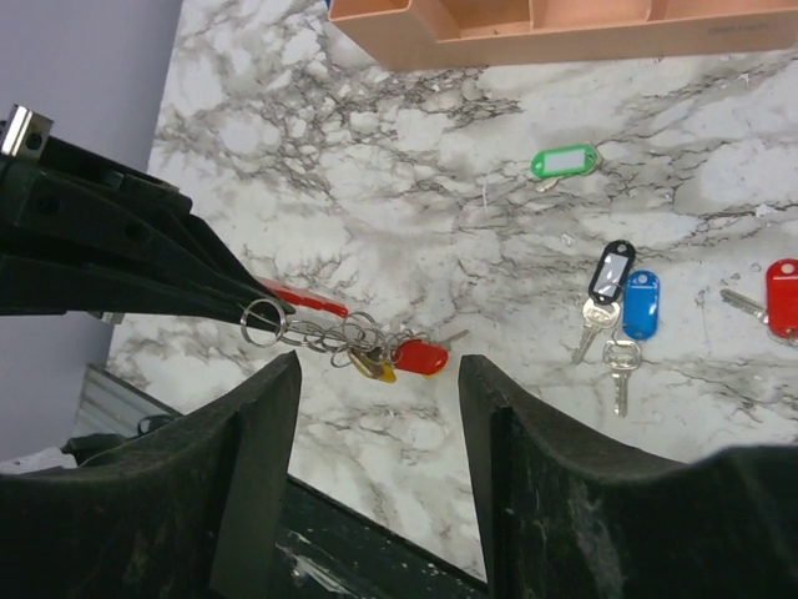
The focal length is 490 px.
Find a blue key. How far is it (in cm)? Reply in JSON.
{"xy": [641, 296], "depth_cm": 33.8}
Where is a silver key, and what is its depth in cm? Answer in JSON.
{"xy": [621, 355], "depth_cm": 34.4}
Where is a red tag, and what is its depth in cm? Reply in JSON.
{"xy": [301, 293], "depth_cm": 31.8}
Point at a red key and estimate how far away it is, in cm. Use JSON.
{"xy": [777, 286], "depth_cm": 29.8}
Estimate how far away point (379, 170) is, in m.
0.475
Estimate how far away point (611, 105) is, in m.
0.365
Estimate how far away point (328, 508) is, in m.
0.471
